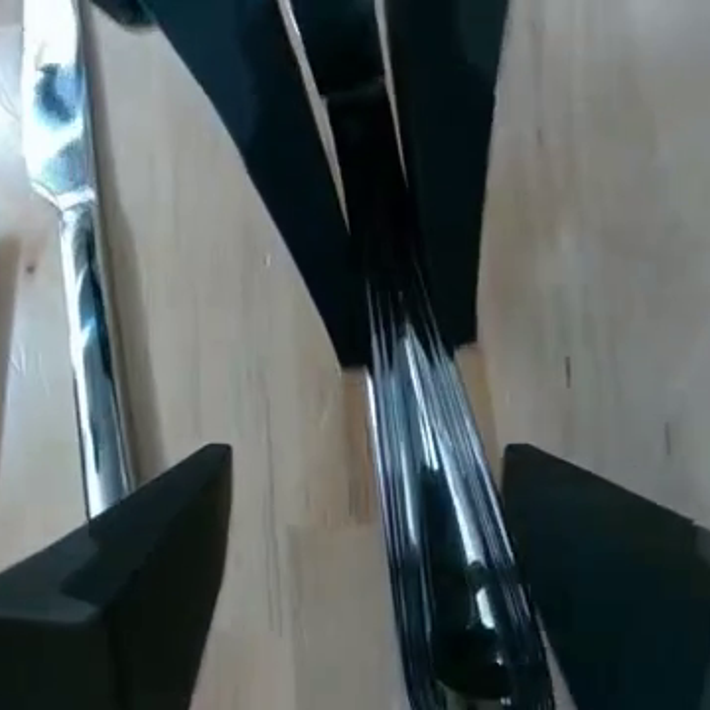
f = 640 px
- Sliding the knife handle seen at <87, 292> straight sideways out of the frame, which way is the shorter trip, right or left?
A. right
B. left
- B
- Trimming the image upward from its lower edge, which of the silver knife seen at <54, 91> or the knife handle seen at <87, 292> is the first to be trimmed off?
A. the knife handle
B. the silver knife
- A
